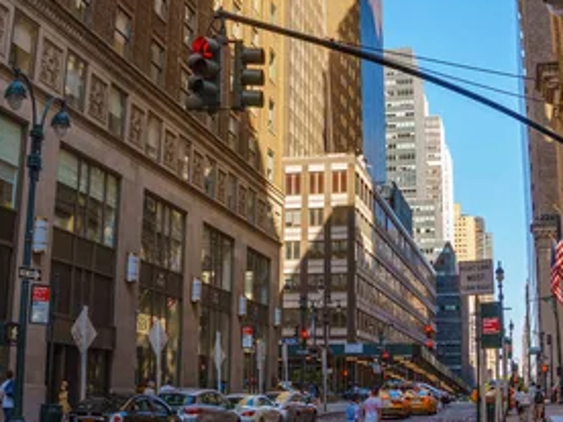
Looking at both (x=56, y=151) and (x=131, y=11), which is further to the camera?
(x=131, y=11)

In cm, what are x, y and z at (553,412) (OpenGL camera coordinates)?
(1551, -1148, -5045)

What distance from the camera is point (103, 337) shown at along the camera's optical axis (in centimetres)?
3644

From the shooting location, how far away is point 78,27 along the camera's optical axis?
34619mm

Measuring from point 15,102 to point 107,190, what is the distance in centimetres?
1703

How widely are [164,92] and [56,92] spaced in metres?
10.2

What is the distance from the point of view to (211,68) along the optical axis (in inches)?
471

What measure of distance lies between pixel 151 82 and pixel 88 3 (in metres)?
5.84

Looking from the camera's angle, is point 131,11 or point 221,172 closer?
point 131,11

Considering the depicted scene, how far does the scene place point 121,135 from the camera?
38.5 meters

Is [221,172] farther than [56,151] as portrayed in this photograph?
Yes

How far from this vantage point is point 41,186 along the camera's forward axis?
3178 centimetres

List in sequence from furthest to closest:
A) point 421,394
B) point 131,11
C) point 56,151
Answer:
point 421,394, point 131,11, point 56,151

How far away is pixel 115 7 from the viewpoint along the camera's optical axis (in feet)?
126

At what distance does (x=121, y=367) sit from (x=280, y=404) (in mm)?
7325

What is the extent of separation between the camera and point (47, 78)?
3260cm

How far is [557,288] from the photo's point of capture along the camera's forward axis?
63099 millimetres

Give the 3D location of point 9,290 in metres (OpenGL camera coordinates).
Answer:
(-9.49, -2.75, -29.97)

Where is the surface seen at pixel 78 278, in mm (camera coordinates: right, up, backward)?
(-8191, -2694, -34749)

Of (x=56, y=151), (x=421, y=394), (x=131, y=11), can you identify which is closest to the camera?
(x=56, y=151)

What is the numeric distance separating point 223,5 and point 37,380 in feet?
92.6

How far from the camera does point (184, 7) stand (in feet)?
152

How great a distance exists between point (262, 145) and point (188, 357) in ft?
61.6
